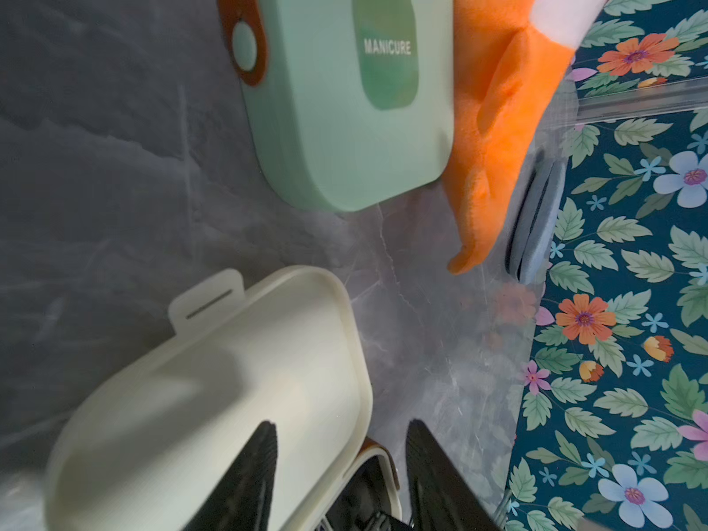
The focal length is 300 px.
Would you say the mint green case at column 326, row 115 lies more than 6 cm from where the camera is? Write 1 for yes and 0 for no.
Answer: 1
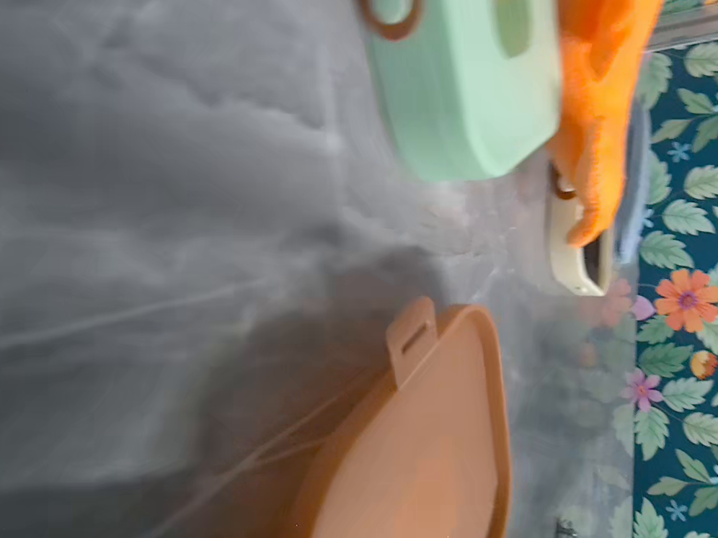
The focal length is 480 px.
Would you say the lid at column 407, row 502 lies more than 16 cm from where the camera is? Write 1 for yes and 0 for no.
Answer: 0
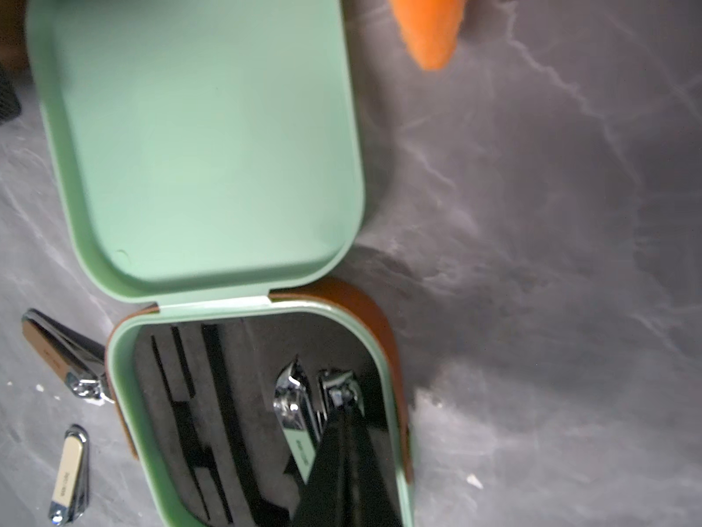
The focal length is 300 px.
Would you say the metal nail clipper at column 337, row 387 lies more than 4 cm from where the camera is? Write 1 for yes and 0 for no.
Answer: 1
